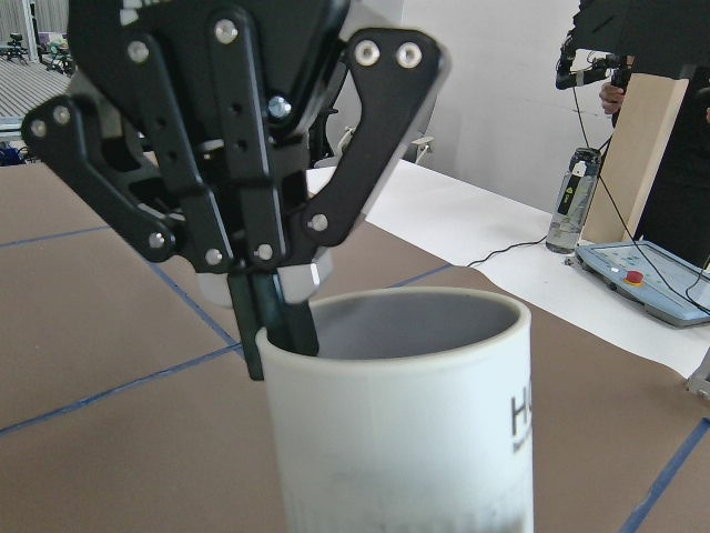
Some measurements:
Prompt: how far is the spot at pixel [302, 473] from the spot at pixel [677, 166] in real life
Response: Looks like 1521 mm.

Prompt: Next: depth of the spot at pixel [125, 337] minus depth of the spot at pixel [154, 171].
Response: 429 mm behind.

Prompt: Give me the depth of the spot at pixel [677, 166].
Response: About 1353 mm.

